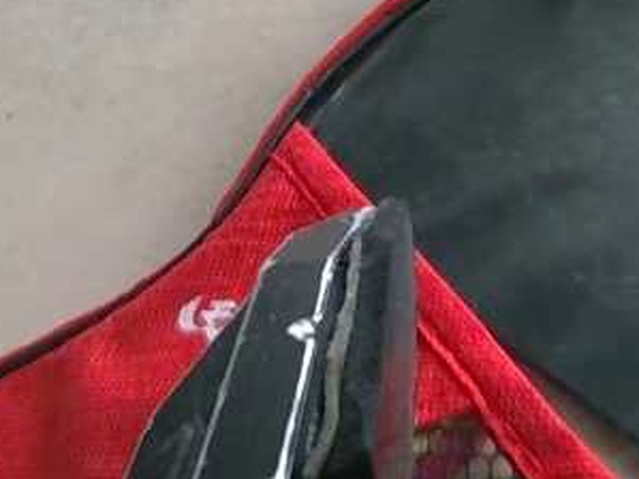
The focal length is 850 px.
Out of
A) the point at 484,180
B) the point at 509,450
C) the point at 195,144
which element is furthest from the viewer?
the point at 195,144

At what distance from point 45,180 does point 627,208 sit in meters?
0.15

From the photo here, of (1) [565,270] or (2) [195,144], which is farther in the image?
(2) [195,144]

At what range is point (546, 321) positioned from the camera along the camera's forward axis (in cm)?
14.5

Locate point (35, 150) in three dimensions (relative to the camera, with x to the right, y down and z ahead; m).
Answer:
(-0.075, -0.024, 0.238)

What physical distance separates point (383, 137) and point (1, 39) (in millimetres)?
152

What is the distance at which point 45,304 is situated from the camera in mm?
201

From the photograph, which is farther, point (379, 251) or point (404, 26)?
point (404, 26)

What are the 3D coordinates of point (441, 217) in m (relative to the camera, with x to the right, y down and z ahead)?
(0.024, -0.004, 0.166)

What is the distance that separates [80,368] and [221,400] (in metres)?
0.12

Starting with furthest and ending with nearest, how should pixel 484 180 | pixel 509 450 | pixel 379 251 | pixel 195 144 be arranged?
pixel 195 144 → pixel 484 180 → pixel 509 450 → pixel 379 251

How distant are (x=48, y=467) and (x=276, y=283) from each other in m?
0.10

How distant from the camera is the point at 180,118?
227 millimetres

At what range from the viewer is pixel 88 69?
252 millimetres

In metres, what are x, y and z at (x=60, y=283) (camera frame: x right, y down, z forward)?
(-0.058, 0.009, 0.204)

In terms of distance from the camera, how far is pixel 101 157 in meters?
0.23

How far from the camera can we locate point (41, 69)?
0.849 feet

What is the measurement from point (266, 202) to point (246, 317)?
108 millimetres

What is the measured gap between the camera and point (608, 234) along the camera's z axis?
0.15 meters

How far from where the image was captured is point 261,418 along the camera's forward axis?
0.06 meters

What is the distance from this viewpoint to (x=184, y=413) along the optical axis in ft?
0.22

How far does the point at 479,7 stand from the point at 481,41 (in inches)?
0.41

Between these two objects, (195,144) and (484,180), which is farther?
(195,144)
